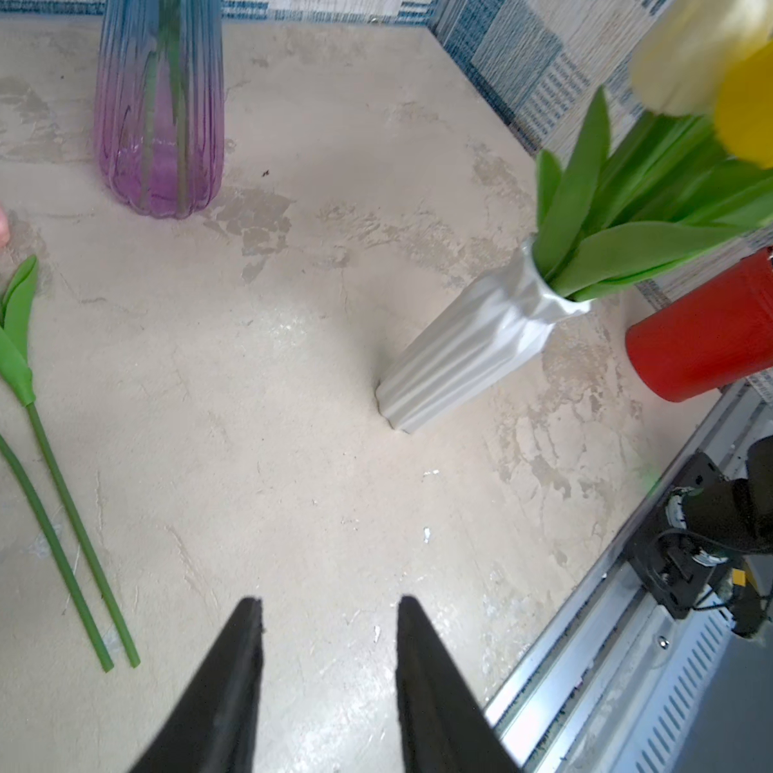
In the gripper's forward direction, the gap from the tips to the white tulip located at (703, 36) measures 100 mm.
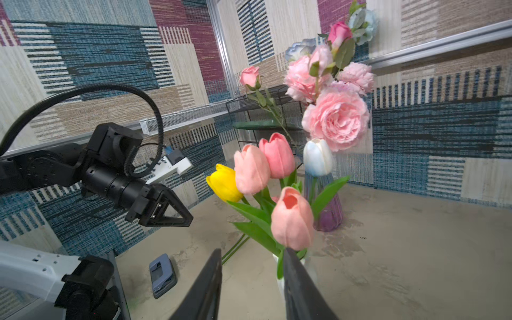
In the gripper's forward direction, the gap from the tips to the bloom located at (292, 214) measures 32 mm.
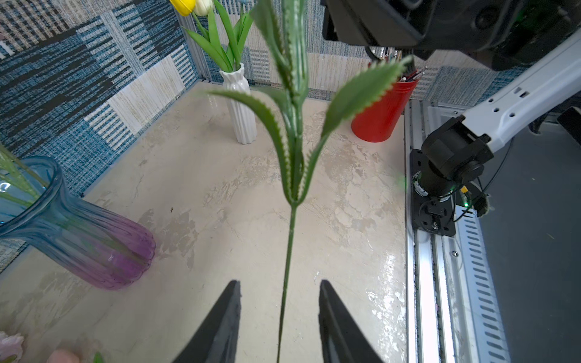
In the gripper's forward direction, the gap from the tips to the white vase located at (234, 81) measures 400 mm.
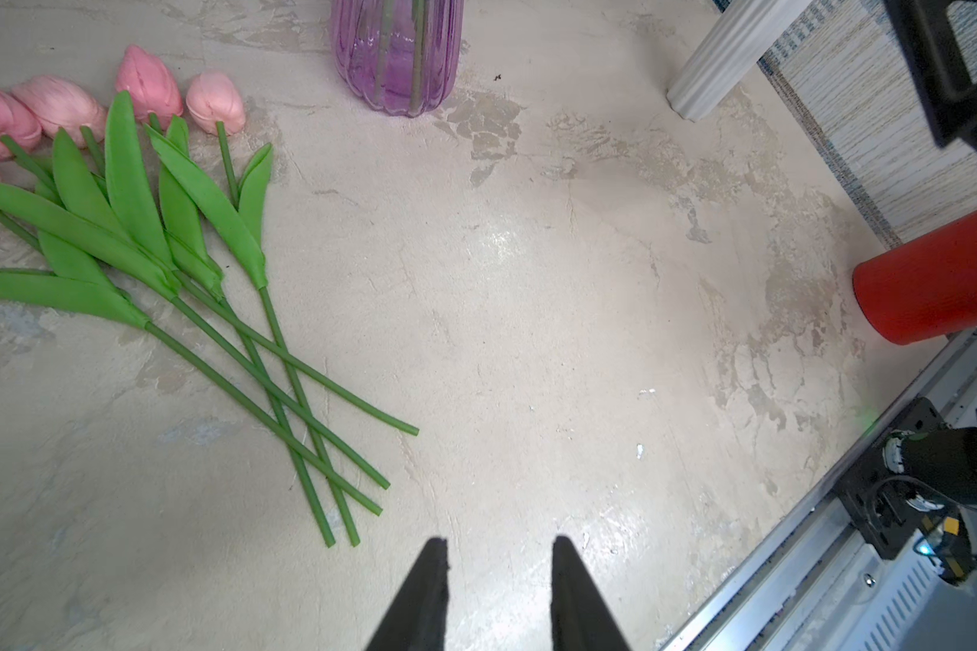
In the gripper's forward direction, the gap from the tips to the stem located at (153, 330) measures 151 mm.
